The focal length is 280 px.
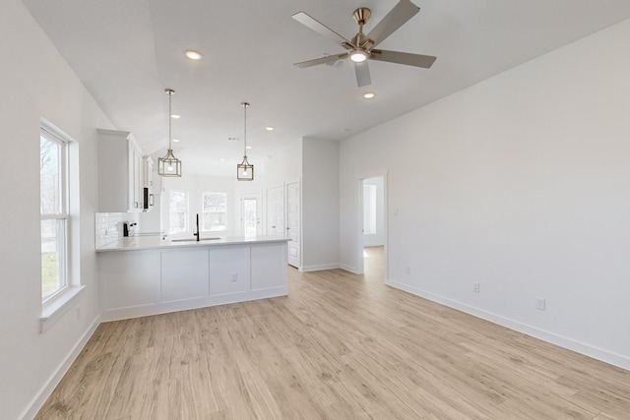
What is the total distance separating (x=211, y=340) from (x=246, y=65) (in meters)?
3.00

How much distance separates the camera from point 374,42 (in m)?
2.09

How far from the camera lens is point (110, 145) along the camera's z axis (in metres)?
3.44

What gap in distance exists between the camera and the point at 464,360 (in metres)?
2.54

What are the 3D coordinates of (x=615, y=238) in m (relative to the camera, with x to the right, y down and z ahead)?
(2.69, 0.26, 2.49)

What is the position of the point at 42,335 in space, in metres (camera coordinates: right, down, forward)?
(-1.99, 0.92, 2.03)

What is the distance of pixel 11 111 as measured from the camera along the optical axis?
5.53 ft

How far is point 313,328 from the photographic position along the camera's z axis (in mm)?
3260

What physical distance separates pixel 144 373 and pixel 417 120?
4.68m

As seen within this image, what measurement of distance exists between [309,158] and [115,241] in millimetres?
3854

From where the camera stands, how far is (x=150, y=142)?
6.44m

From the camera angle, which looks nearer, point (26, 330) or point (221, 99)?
point (26, 330)

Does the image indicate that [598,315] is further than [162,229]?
No

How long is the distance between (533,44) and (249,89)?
10.3ft

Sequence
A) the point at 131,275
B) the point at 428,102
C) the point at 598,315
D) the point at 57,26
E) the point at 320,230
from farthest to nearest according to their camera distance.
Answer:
the point at 320,230
the point at 428,102
the point at 131,275
the point at 598,315
the point at 57,26

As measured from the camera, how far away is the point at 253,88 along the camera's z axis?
3.62 meters

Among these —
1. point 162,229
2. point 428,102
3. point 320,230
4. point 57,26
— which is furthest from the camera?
point 162,229

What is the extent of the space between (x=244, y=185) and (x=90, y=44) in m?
7.78

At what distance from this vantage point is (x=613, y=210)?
2500 mm

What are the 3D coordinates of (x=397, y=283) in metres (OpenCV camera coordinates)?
(1.44, 1.29, 4.86)

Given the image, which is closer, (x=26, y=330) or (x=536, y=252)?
(x=26, y=330)

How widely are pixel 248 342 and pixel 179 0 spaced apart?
3.09 m

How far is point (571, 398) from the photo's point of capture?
2035 millimetres
